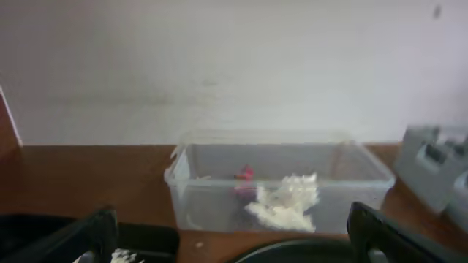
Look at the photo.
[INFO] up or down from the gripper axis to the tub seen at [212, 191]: down
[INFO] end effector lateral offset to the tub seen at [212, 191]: 3.0 cm left
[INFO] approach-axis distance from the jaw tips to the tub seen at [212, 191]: 18.2 cm
